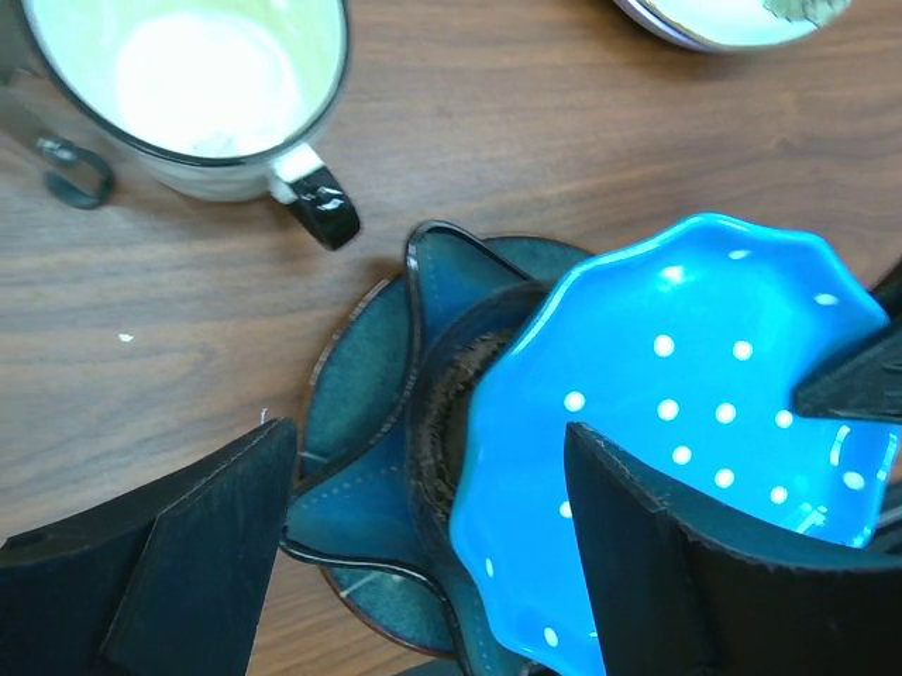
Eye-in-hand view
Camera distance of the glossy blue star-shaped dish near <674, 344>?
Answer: 21.0 centimetres
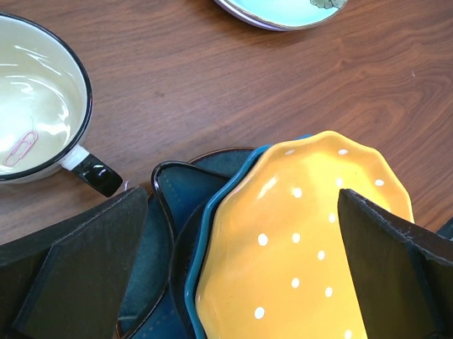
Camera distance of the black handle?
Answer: 19.0 centimetres
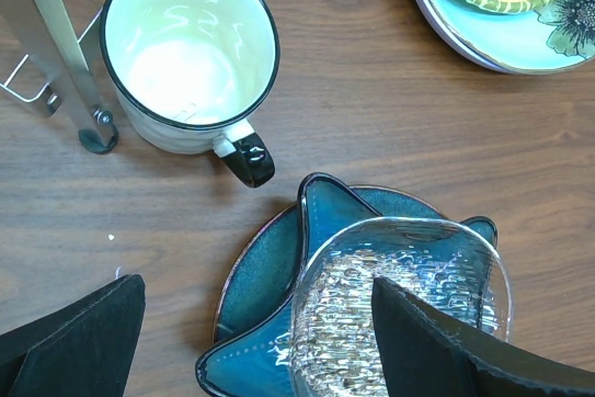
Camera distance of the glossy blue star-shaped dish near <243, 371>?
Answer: 24.6 centimetres
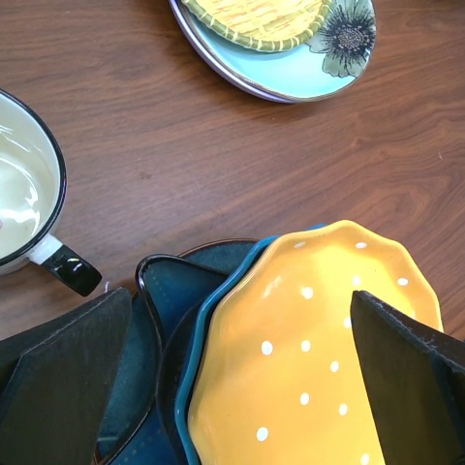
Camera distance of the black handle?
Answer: 18.7 centimetres
